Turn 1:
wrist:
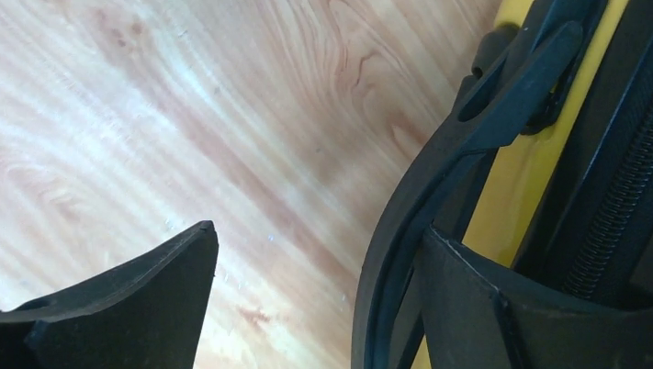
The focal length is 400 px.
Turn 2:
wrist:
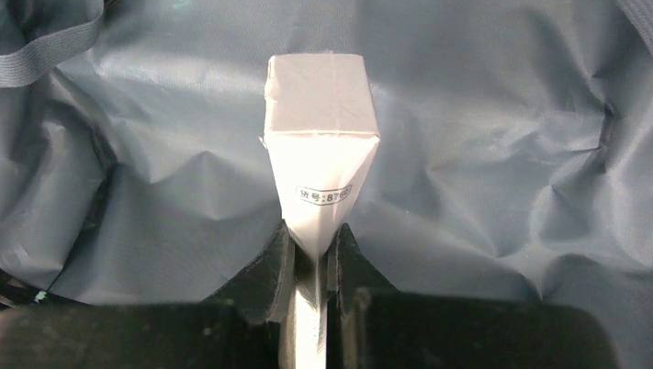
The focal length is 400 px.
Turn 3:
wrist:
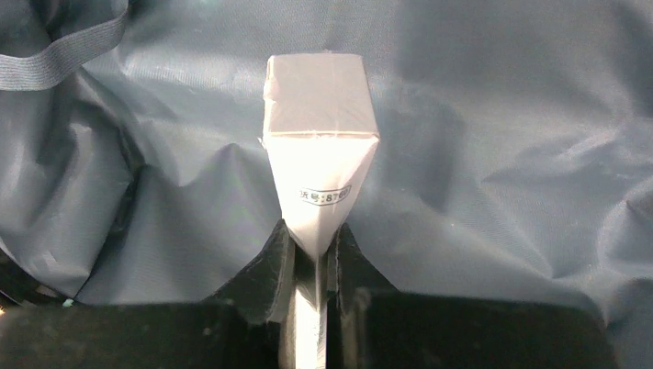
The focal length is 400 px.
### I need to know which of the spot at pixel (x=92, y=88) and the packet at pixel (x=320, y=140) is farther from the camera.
the spot at pixel (x=92, y=88)

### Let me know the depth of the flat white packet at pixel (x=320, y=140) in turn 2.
It's 8.9 centimetres away.

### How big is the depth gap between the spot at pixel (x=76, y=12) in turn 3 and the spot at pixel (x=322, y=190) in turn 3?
12.8 centimetres behind.

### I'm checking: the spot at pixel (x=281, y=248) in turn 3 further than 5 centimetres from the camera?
Yes

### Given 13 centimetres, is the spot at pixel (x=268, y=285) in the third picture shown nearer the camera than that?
Yes

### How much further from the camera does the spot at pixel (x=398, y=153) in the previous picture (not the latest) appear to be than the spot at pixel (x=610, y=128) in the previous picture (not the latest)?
By about 4.6 centimetres.

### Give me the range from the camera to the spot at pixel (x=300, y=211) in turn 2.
10.7 centimetres.

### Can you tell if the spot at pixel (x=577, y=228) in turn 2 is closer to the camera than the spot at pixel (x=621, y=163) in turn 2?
No

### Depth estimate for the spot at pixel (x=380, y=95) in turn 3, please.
That's 19.9 centimetres.

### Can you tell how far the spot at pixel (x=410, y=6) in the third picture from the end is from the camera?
Depth: 23.2 centimetres.

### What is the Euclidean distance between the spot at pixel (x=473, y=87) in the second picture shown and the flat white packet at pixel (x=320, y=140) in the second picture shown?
14.1 centimetres

